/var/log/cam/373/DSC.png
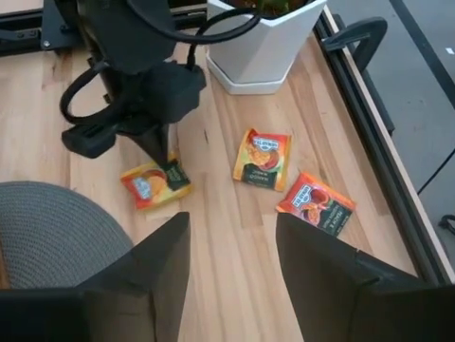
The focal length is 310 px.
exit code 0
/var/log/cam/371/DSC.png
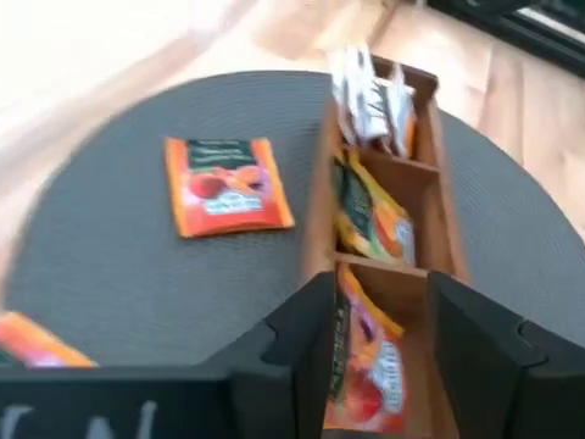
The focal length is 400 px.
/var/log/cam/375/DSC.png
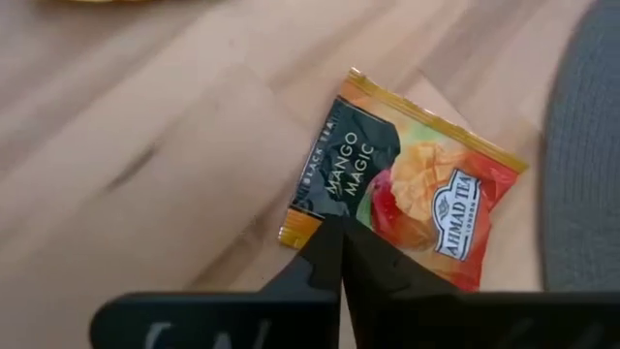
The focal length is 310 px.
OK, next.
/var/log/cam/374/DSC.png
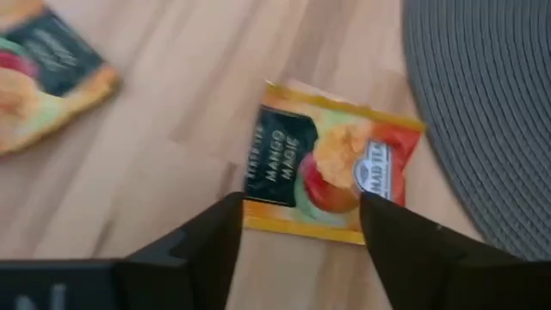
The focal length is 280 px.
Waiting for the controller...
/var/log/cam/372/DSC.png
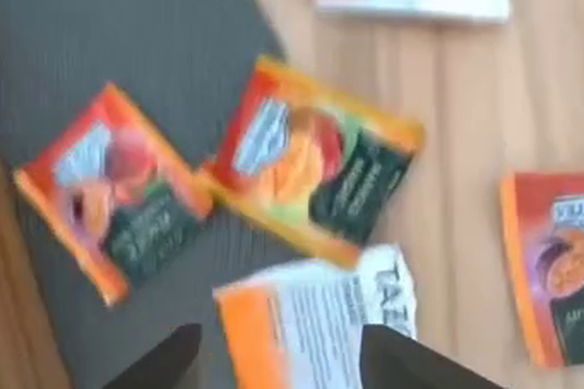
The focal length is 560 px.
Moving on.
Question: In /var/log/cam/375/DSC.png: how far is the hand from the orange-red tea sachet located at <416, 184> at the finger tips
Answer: roughly 0.031 m

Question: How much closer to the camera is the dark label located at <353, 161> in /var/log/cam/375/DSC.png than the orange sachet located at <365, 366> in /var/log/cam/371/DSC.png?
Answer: 0.065 m

